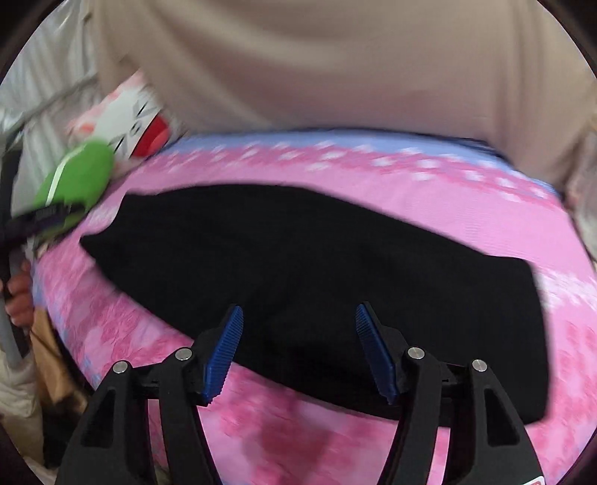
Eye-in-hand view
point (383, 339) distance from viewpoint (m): 0.082
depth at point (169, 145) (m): 0.694
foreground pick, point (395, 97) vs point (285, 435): point (285, 435)
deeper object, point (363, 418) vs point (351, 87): point (351, 87)
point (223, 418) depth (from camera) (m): 0.138
